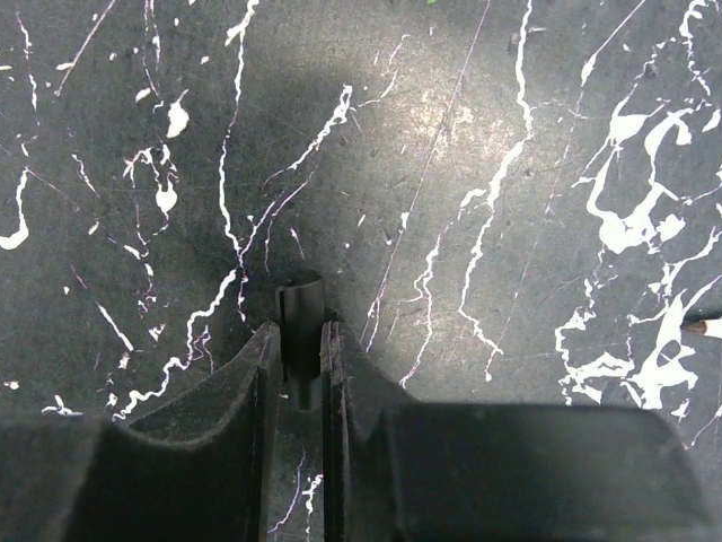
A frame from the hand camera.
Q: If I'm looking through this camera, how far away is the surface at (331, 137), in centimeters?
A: Depth: 13.6 centimeters.
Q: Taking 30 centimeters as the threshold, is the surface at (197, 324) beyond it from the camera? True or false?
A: false
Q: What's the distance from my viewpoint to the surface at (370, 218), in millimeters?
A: The camera is 143 millimeters from the surface at (370, 218).
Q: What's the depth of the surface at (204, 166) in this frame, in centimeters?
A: Maybe 13.5 centimeters.
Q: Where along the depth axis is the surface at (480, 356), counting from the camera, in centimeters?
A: Somewhere near 15.8 centimeters.
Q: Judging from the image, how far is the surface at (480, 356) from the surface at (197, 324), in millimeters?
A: Around 89 millimeters.
